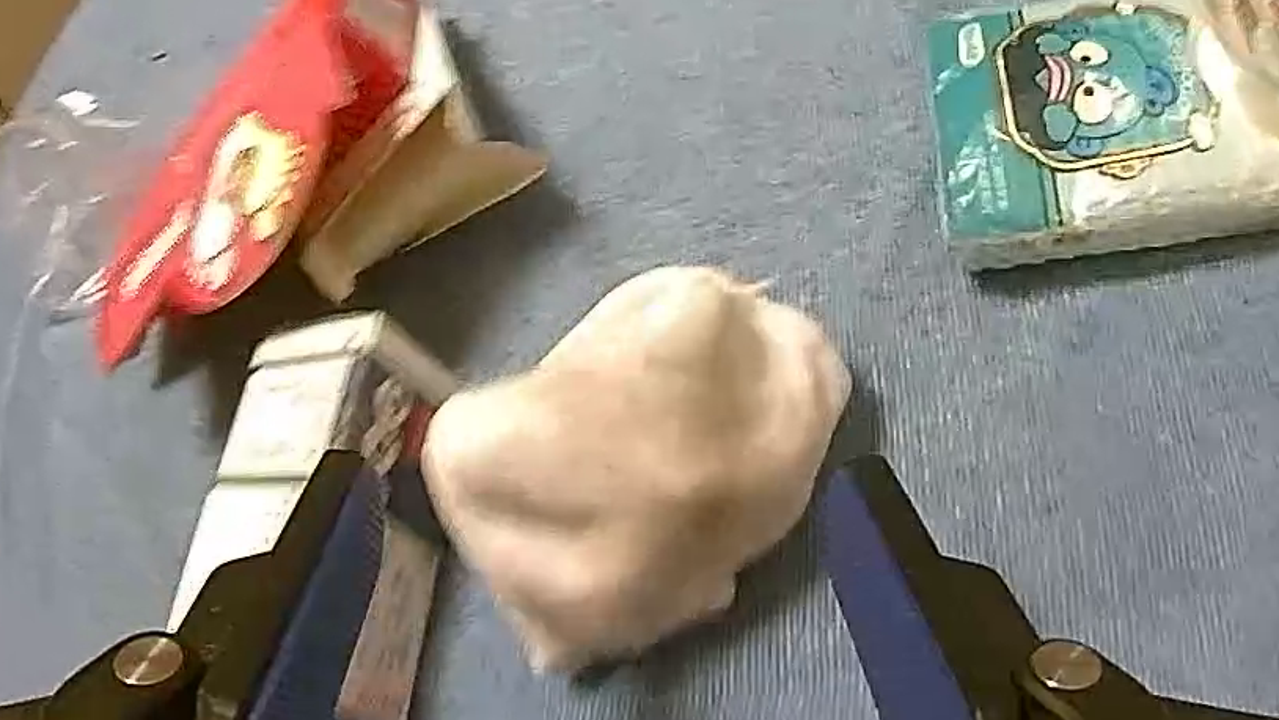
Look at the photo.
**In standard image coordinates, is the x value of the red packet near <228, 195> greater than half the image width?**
no

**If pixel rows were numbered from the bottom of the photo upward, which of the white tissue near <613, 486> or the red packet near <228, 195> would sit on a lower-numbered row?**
the white tissue

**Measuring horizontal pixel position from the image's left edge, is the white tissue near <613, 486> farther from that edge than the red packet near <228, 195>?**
yes

